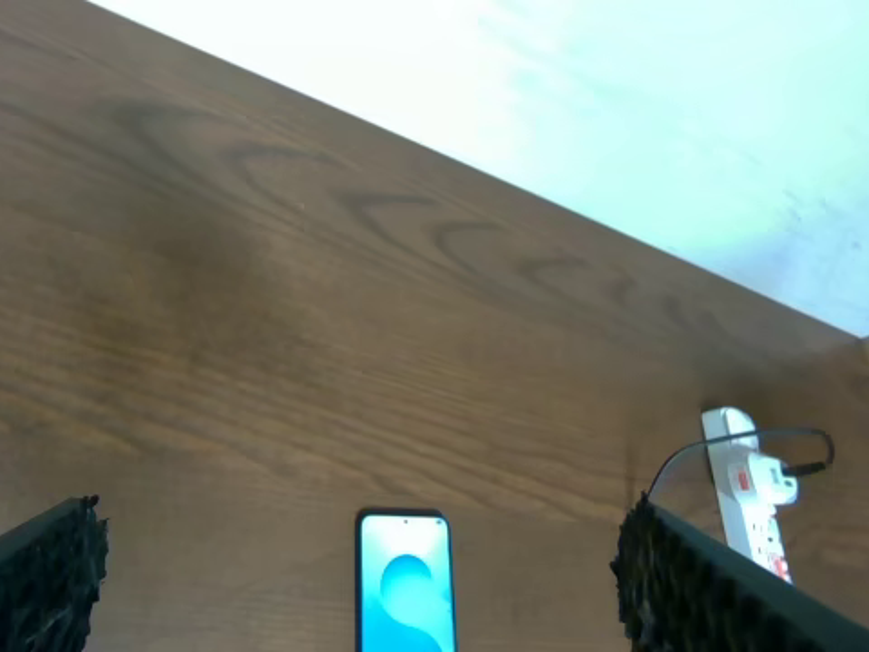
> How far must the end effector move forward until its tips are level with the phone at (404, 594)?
214 millimeters
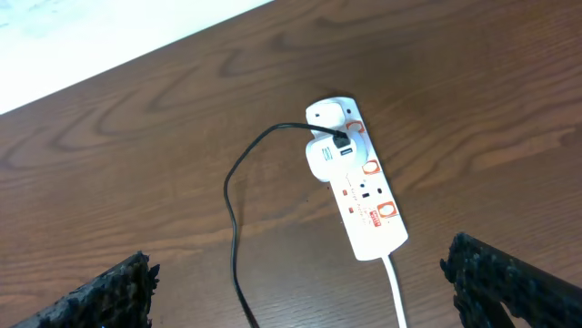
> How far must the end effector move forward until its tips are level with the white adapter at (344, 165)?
233 millimeters
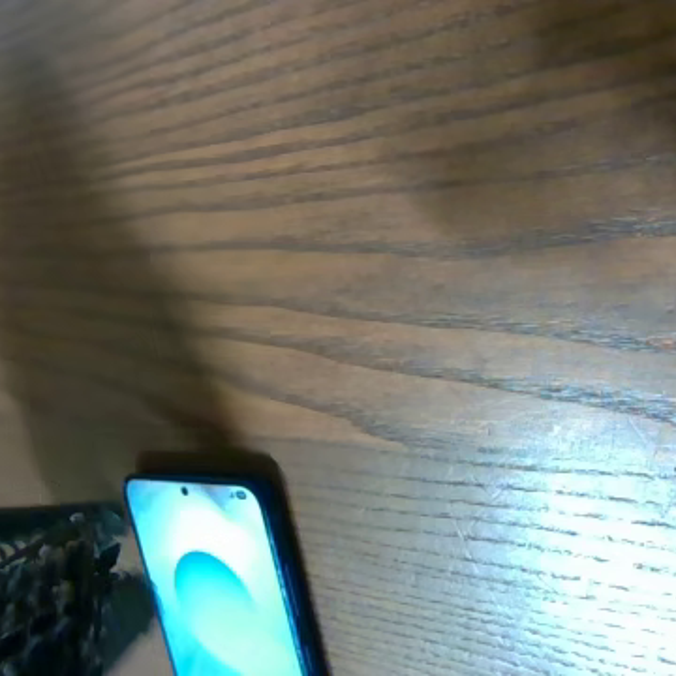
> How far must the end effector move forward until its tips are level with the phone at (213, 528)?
85 millimeters
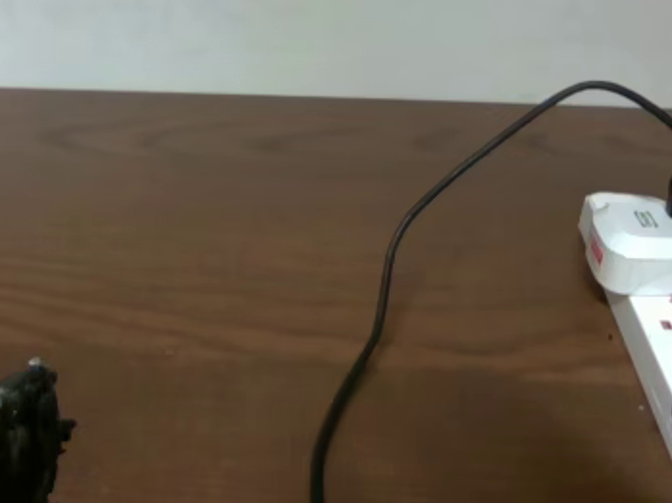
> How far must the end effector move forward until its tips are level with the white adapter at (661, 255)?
203 millimeters
